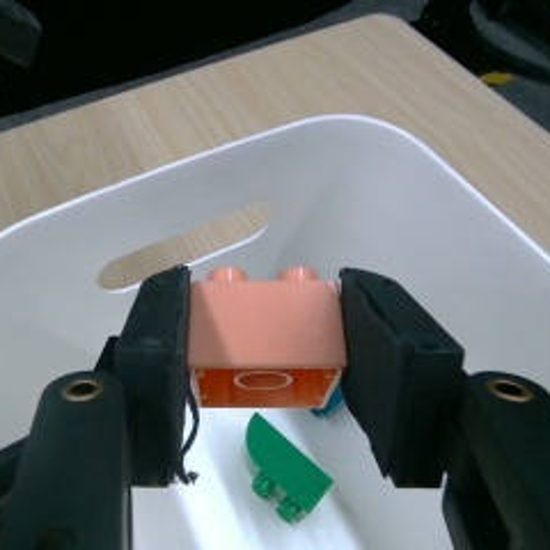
> I need to know which of the salmon-pink brick at pixel 264,340 and the green brick at pixel 287,470 is farther from the camera.
The green brick is further.
> Tell me if the green brick at pixel 287,470 would slide into a 0.08 m opening without touching the sides. Answer yes or no.
yes
